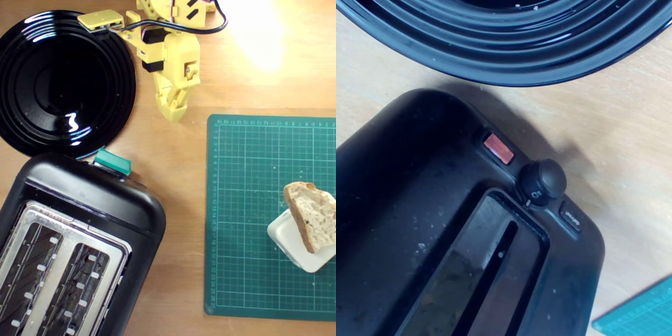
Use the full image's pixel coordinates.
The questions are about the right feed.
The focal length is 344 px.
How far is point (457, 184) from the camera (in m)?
0.249
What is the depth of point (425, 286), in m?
0.208
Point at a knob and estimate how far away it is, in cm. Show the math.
Location: (540, 180)
Endpoints: (522, 191), (563, 171)
Size in pixels = sqrt((563 - 522)**2 + (191 - 171)**2) = 46 px
Actual size ~ 3.8 cm
Distance = focal length * actual size / size in pixels = 344 * 3.8 / 46 = 28.4 cm
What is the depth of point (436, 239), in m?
0.223
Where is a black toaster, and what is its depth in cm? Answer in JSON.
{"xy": [404, 223], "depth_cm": 21.4}
